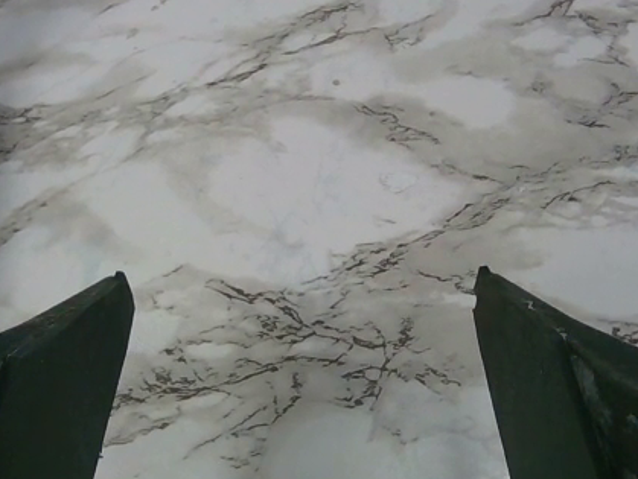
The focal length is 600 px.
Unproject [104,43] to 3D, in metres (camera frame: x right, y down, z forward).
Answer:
(-0.114, -0.104, 0.313)

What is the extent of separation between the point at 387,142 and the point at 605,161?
0.089 metres

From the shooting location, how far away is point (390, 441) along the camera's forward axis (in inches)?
7.67

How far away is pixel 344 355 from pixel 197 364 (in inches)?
2.08

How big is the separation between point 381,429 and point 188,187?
0.129m

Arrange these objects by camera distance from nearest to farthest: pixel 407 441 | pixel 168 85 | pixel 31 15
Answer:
pixel 407 441
pixel 168 85
pixel 31 15

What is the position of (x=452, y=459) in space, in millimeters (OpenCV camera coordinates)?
(42, 69, 190)

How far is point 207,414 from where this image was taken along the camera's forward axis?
0.207 m

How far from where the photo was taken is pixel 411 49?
0.284 metres

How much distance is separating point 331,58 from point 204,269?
0.123 meters

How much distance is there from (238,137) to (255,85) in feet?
0.105

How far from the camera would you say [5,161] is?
0.910ft

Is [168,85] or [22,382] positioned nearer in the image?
[22,382]

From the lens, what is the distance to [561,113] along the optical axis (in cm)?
25.4

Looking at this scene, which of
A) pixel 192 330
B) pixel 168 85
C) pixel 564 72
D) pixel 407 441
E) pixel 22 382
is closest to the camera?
pixel 22 382

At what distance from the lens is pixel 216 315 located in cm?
22.5

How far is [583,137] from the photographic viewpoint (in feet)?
0.807

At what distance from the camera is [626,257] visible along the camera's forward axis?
0.217m

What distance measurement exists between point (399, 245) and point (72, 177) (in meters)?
0.150

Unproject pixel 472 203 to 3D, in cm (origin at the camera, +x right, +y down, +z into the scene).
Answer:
(6.1, -1.5, 23.6)

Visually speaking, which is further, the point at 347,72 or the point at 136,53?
the point at 136,53

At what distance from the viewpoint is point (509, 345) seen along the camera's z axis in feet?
0.406
